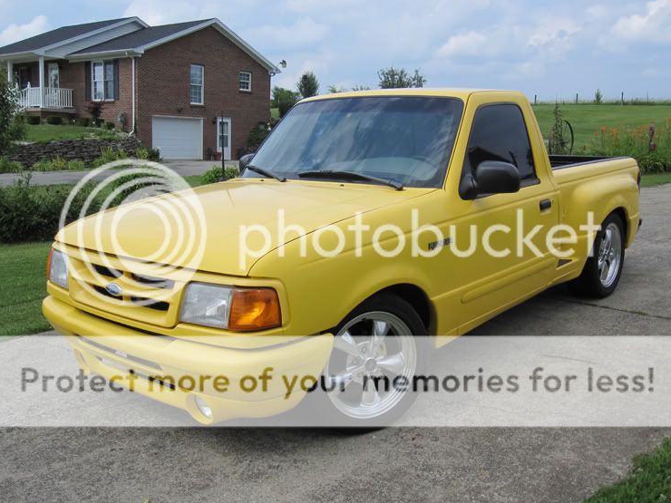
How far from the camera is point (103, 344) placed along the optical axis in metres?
3.62

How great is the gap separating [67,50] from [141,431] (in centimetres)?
3490

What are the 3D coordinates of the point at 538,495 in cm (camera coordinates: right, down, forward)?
(92, 111, 320)

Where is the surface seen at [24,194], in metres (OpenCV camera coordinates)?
(-4.74, -0.87, 10.75)

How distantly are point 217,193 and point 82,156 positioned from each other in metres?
25.3

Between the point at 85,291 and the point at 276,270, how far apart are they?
125 centimetres

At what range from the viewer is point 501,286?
15.6ft

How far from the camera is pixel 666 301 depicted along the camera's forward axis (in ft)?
21.0

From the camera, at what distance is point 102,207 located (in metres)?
11.8

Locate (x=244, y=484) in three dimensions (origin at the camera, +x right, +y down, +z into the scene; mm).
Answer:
(-434, 1111, 3351)

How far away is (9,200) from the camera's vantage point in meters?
10.7

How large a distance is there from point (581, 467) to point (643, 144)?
2006 cm

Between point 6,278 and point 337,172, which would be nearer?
point 337,172

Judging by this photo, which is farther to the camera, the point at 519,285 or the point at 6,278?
the point at 6,278

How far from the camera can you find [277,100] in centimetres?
5753

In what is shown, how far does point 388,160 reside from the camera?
14.7 ft

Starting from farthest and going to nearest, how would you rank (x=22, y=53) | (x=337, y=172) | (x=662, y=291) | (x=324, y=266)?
1. (x=22, y=53)
2. (x=662, y=291)
3. (x=337, y=172)
4. (x=324, y=266)

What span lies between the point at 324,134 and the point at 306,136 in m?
0.17

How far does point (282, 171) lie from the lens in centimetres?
487

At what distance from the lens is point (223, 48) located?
35.8 meters

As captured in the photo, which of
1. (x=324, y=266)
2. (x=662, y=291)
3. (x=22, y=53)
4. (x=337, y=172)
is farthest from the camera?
(x=22, y=53)

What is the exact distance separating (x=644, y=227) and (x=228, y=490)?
9035mm

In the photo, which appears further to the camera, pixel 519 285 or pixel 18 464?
pixel 519 285
